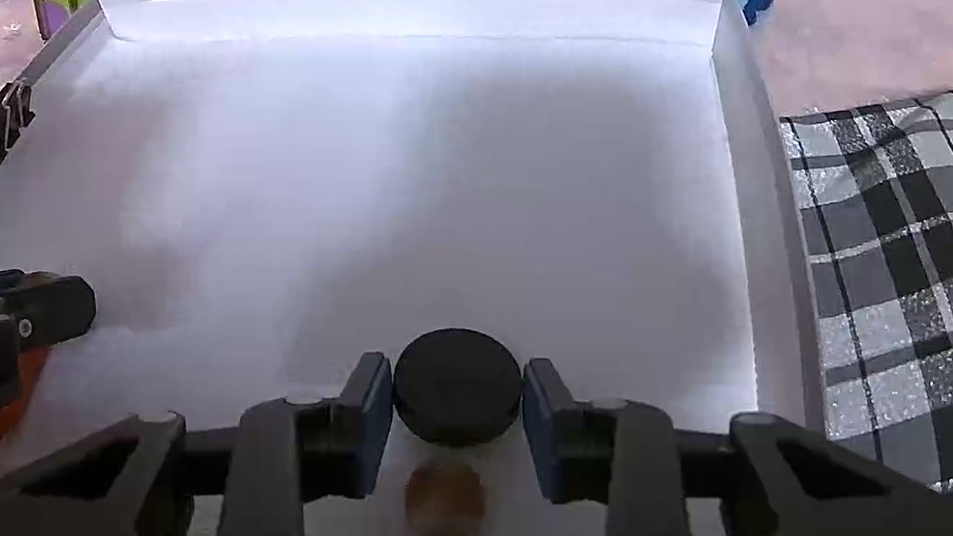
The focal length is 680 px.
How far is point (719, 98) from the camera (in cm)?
24.2
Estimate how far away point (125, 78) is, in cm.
28.2
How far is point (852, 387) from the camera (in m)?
0.164
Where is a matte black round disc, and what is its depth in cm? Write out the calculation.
Location: (457, 398)
Edge pixels: (457, 328), (457, 447)
Size in the image = 447 − 328 = 119 px
True size ≈ 2.9 cm
Distance = focal length × true size ÷ size in the image = 680 × 2.9 ÷ 119 = 16.6 cm
